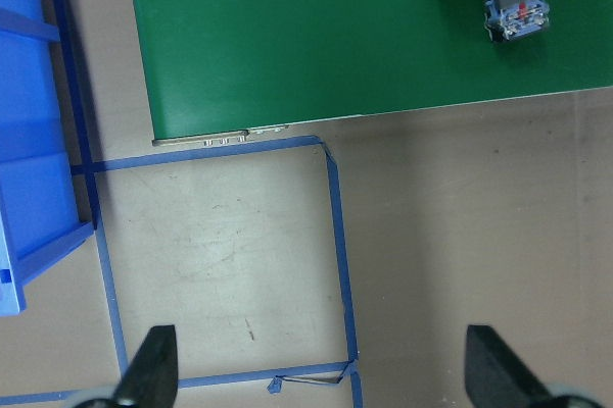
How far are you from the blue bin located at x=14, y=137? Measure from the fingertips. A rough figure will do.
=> 33 cm
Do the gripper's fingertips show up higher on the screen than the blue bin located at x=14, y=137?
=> no
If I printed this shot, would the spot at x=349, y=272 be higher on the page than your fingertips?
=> yes
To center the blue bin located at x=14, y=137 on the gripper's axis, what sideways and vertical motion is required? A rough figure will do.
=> 23 cm left and 5 cm up
